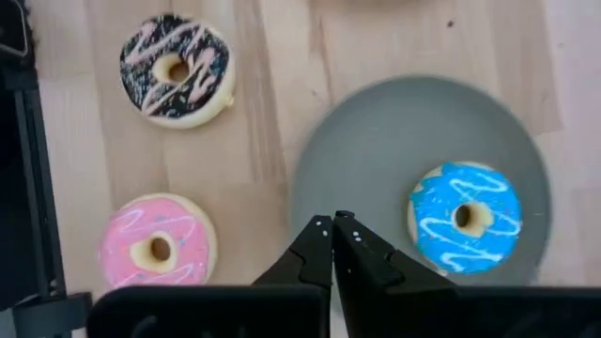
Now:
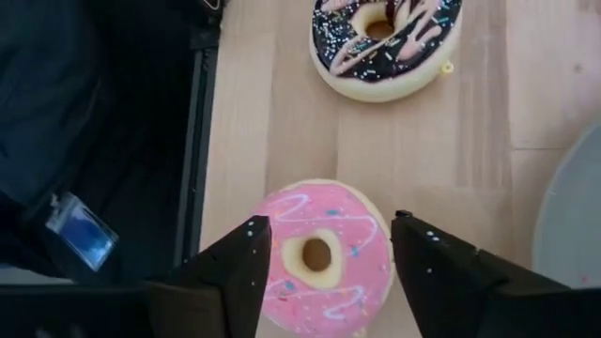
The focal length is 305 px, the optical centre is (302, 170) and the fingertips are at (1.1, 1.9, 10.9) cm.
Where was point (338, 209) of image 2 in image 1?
[165, 215]
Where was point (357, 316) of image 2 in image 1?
[192, 282]
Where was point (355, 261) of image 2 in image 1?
[183, 248]
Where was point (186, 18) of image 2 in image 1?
out of view
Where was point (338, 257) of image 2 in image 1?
[173, 248]
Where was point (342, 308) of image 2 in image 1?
[181, 280]
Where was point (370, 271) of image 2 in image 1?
[195, 252]
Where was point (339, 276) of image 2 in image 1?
[176, 260]
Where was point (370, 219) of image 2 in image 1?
[189, 218]
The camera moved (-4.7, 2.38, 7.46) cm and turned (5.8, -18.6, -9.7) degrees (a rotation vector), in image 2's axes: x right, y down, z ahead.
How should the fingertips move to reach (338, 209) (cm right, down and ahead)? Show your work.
Match in image 1: (165, 215)
Lens distortion: small
Corrected for the turn = (165, 215) rotated by (-5.8, 18.6, 9.7) degrees = (263, 228)
Parallax in x = 263 - 338 = -75 px
Pixels from centre = 263 - 302 = -39 px
Depth = (focal length * move right - pixels from centre * move ahead) / parallax = (305 * (-4.7) - (-39) * 7.46) / (-75) = (-1433.5 - (-290.94)) / (-75) = -1142.56 / (-75) = 15.2 cm
Right of the camera = (x - centre x) * depth / focal length = (338 - 302) * 15.2 / 305 = 1.8 cm
Down from the camera = (y - centre y) * depth / focal length = (209 - 170) * 15.2 / 305 = 1.9 cm
Offset = (right, down, depth) - fingertips = (1.8, 1.9, 15.2) - (1.1, 1.9, 10.9) = (0.7, 0.0, 4.3) cm
Between the fingers? no
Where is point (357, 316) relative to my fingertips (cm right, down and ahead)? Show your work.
Match in image 1: (192, 282)
Lens distortion: small
Corrected for the turn = (192, 282) rotated by (-5.8, 18.6, 9.7) degrees = (274, 298)
Parallax in x = 274 - 357 = -83 px
Pixels from centre = 274 - 302 = -28 px
Depth = (focal length * move right - pixels from centre * move ahead) / parallax = (305 * (-4.7) - (-28) * 7.46) / (-83) = (-1433.5 - (-208.88)) / (-83) = -1224.62 / (-83) = 14.8 cm
Right of the camera = (x - centre x) * depth / focal length = (357 - 302) * 14.8 / 305 = 2.7 cm
Down from the camera = (y - centre y) * depth / focal length = (316 - 170) * 14.8 / 305 = 7.1 cm
Offset = (right, down, depth) - fingertips = (2.7, 7.1, 14.8) - (1.1, 1.9, 10.9) = (1.6, 5.2, 3.9) cm
Between the fingers? no
